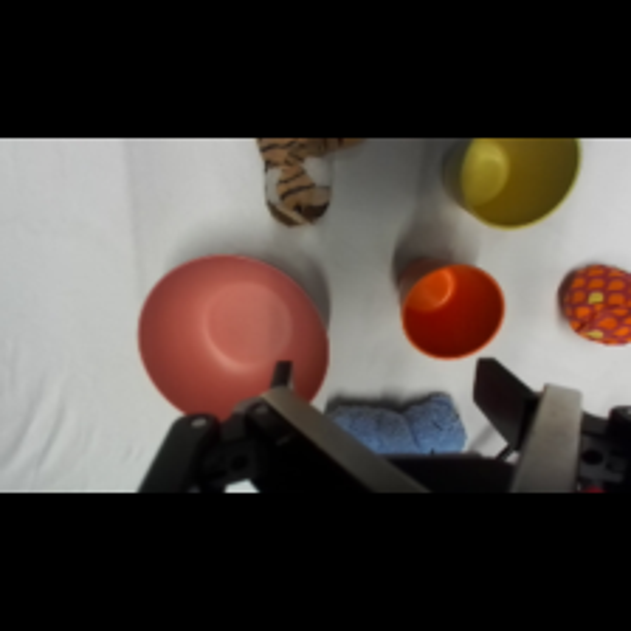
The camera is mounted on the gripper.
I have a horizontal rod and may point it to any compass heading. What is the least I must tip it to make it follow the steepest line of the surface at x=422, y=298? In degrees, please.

2

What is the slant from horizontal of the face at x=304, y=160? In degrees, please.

23

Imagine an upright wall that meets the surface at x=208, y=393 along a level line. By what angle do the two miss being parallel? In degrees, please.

26

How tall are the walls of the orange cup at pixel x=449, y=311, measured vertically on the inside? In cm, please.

7.4

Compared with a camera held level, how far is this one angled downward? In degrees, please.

71

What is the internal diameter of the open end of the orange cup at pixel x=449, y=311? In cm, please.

7.3

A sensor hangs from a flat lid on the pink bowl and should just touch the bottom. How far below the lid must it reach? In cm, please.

5.5

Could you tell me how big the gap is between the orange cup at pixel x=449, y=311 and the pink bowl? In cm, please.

6.6

